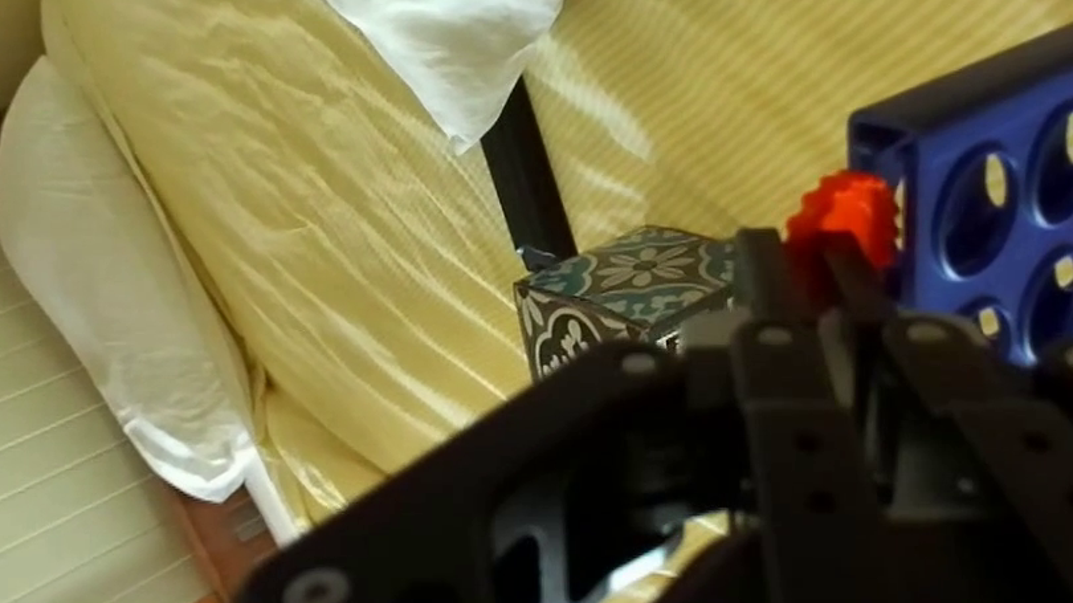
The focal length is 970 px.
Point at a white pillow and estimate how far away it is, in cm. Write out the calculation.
Position in the image: (107, 278)
Opposite edges: (6, 112), (237, 487)
Size in the image = √((237 − 6)² + (487 − 112)²) = 440 px
True size ≈ 64.5 cm
Distance from the camera = focal length × true size ÷ size in the image = 970 × 64.5 ÷ 440 = 142.2 cm
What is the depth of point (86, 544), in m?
1.493
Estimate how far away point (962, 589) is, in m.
0.086
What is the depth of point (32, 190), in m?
1.401
